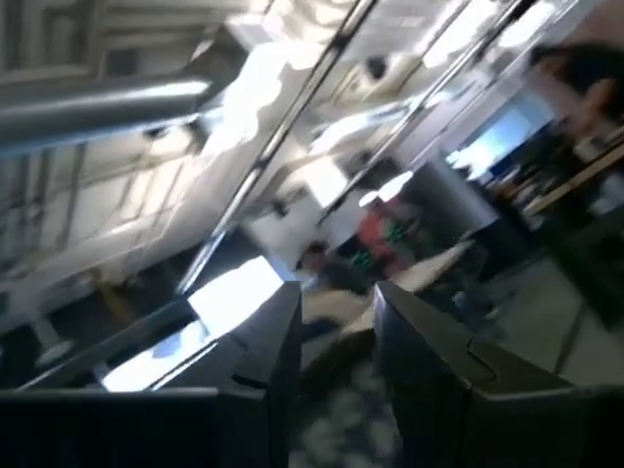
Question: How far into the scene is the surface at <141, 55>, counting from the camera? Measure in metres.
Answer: Approximately 2.520 metres.

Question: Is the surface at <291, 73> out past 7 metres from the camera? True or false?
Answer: False.

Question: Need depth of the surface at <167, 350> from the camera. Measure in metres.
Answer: Approximately 4.930 metres.

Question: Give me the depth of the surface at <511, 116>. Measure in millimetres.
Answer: Approximately 4437 millimetres.

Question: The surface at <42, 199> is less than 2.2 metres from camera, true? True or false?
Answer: False.

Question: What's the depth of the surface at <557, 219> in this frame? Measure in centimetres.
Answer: Approximately 244.6 centimetres.

